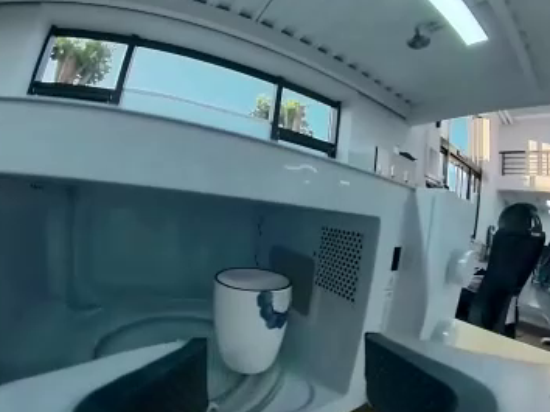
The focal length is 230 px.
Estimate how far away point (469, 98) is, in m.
2.292
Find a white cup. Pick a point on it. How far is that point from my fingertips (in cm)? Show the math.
Where the fingertips would meet: pixel (293, 336), depth ≈ 11.0 cm
White cup: pixel (249, 319), depth ≈ 19.4 cm
Ahead = object depth − fingertip depth = 19.4 − 11.0 = 8.4 cm
Right of the fingertips ≈ -3.2 cm
Down from the fingertips ≈ 2.5 cm
Total distance = √(ahead² + right² + down²) = √(8.4² + (-3.2)² + 2.5²) = 9.3 cm
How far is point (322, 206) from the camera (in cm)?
15.2
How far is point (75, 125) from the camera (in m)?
0.076
